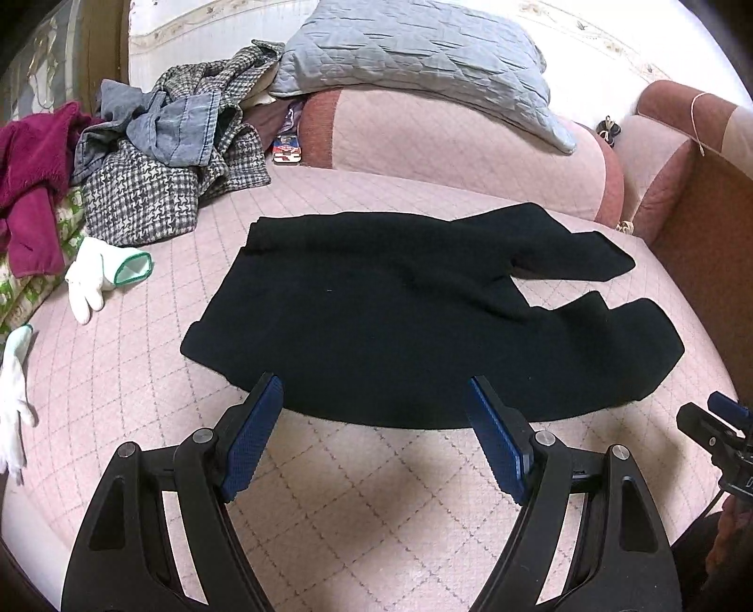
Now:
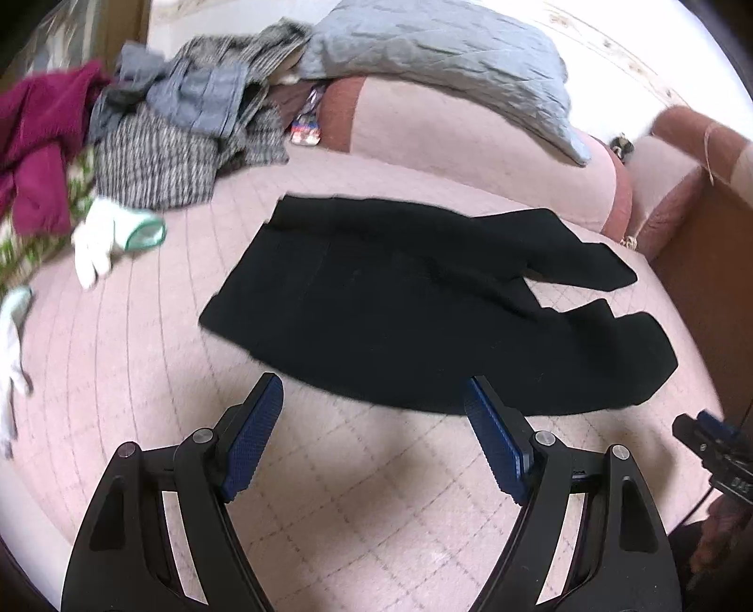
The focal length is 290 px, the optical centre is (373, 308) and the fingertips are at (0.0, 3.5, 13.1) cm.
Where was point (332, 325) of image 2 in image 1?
[307, 345]
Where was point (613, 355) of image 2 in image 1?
[611, 349]
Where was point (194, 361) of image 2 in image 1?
[178, 389]
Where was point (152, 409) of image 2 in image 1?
[142, 434]
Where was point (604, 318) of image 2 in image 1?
[599, 311]
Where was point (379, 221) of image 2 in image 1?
[351, 234]
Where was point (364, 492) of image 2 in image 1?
[338, 510]
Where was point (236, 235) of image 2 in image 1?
[218, 261]
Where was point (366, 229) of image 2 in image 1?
[339, 244]
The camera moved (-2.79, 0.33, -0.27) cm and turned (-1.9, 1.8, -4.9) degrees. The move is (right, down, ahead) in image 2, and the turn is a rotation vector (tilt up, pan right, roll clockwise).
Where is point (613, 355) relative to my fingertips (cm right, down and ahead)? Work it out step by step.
In image 1: (611, 349)
Lens distortion: too large to triangulate
Estimated depth ≈ 21.4 cm
Right of the camera ≈ 24.2 cm
Down from the camera ≈ 4.7 cm
From the fingertips = (right, down, depth) - fingertips = (24.2, 4.7, 21.4) - (0.0, 3.5, 13.1) = (24.2, 1.2, 8.3) cm
Would the fingertips close on that exact spot? no
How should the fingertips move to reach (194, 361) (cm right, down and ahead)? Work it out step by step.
In image 1: (178, 389)
Lens distortion: too large to triangulate
Estimated depth ≈ 17.2 cm
Right of the camera ≈ -12.4 cm
Down from the camera ≈ 3.7 cm
From the fingertips = (right, down, depth) - fingertips = (-12.4, 3.7, 17.2) - (0.0, 3.5, 13.1) = (-12.4, 0.2, 4.1) cm
Would the fingertips close on that exact spot? no
